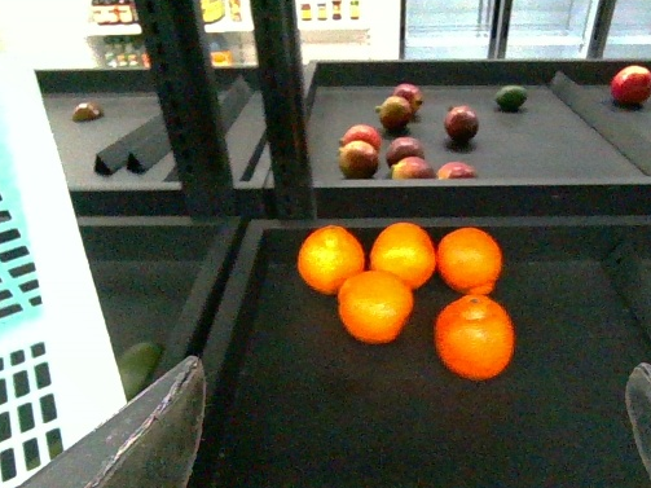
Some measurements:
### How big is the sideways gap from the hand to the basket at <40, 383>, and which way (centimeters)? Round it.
left 25 cm

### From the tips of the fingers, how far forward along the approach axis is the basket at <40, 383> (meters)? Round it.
0.20 m

